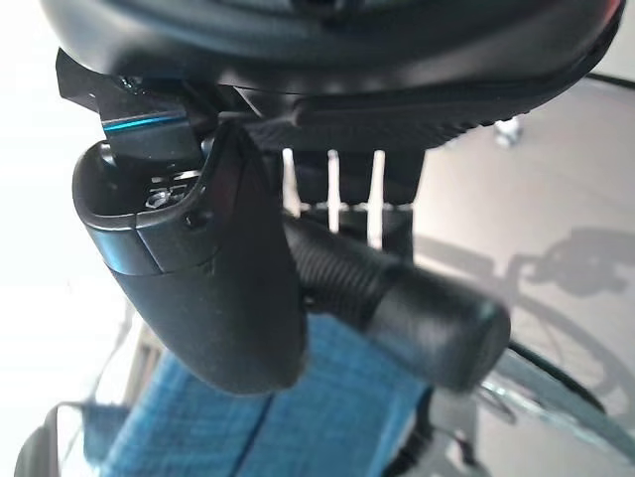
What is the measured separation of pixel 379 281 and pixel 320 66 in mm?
59

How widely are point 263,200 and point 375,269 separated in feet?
0.13

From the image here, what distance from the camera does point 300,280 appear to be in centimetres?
9.1

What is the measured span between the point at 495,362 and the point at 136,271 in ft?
0.30

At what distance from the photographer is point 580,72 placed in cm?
6.1

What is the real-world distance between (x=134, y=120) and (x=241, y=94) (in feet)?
0.07

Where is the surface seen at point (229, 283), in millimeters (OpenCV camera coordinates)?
(-19, 8, 64)

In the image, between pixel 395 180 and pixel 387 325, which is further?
pixel 395 180

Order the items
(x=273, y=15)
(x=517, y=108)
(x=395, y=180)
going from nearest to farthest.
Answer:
(x=273, y=15) → (x=517, y=108) → (x=395, y=180)

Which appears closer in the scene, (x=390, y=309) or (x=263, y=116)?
(x=263, y=116)

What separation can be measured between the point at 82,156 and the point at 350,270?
2.85 inches

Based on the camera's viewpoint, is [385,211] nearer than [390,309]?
No

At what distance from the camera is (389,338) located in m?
0.09

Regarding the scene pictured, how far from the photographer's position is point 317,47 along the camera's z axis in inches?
1.76

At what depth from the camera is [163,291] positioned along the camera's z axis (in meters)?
0.06

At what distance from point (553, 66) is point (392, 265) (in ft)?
0.19

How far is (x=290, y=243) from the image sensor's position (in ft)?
0.32

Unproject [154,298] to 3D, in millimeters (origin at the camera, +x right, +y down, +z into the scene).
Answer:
(-35, 11, 65)

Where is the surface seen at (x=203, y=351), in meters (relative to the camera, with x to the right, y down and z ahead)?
(-0.029, 0.026, 0.077)

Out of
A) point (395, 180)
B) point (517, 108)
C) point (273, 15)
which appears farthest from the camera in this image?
point (395, 180)

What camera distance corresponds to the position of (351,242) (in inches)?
3.91

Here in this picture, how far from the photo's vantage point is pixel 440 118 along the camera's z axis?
63 mm

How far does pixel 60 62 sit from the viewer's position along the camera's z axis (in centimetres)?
5.9
